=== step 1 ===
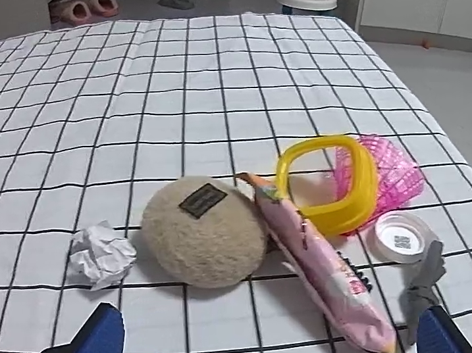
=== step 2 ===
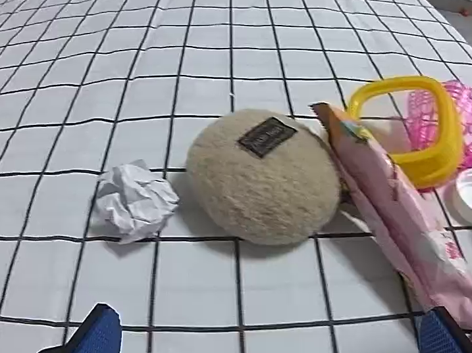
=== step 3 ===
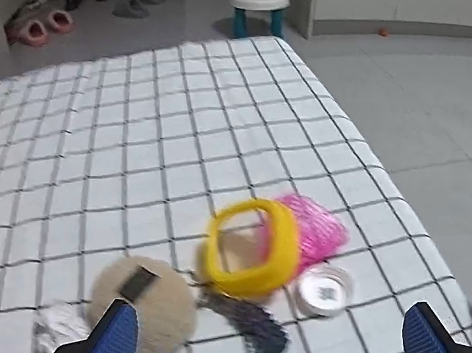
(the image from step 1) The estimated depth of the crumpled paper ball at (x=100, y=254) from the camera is 215 millimeters.
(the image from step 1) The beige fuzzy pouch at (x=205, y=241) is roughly 63 millimeters across.
